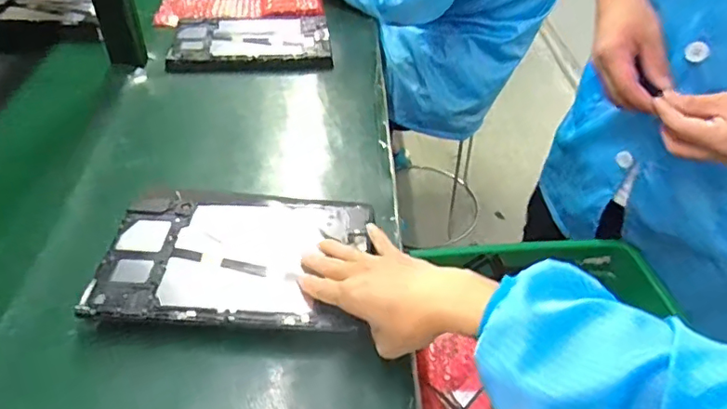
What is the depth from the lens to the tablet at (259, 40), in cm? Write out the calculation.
Edges: (168, 50), (331, 43)
True size parallel to the image plane ~ 25.1 cm
Apparent size = sqrt((331 - 168)**2 + (50 - 43)**2) = 163 px
Focal length ~ 550 px
Depth = focal length * true size / apparent size = 550 * 25.1 / 163 = 84.7 cm
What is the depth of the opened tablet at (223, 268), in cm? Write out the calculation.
Edges: (75, 305), (359, 321)
True size parallel to the image plane ~ 26.6 cm
Apparent size = sqrt((359 - 75)**2 + (321 - 305)**2) = 284 px
Depth = focal length * true size / apparent size = 550 * 26.6 / 284 = 51.5 cm
